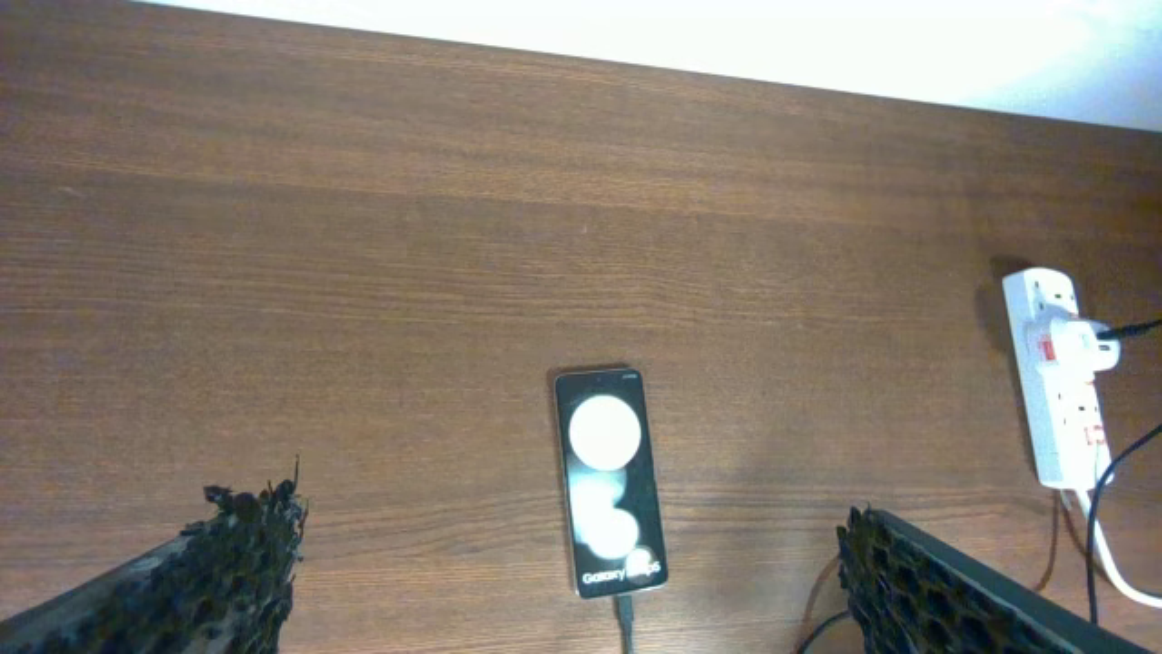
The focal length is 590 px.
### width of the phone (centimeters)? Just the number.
7.1

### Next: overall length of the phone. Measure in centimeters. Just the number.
16.6

